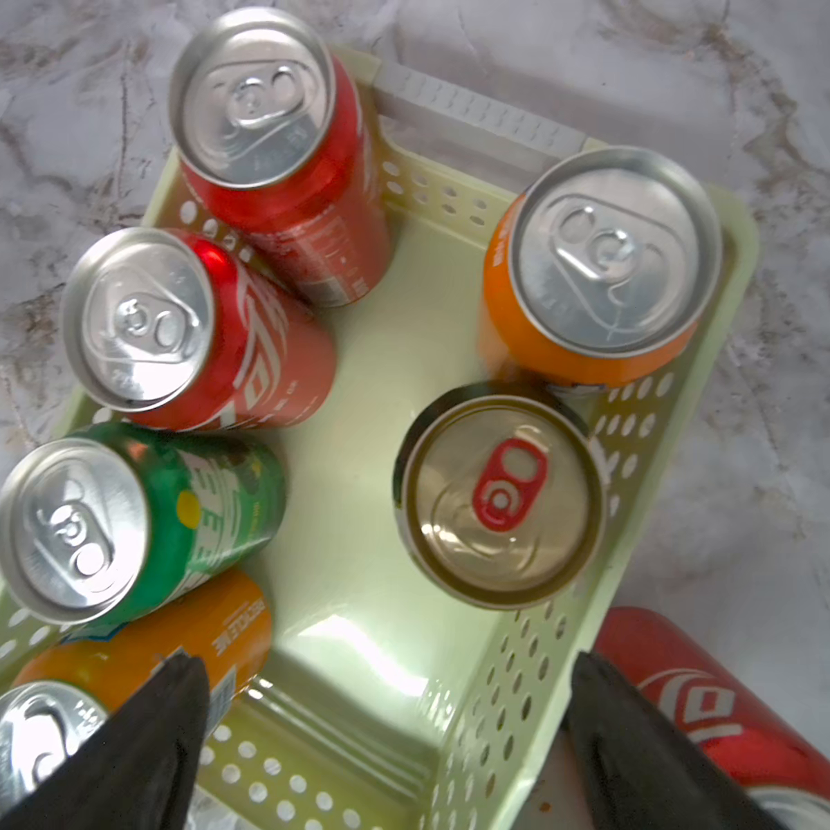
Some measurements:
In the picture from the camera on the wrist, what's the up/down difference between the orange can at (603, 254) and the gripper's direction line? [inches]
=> up 2.6 inches
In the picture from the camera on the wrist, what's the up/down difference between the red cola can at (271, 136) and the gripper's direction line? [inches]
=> up 3.7 inches
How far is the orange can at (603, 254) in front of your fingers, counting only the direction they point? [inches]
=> about 2.7 inches
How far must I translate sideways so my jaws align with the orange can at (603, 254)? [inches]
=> right 2.2 inches
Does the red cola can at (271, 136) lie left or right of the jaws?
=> left
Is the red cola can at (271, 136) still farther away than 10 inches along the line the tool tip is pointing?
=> no
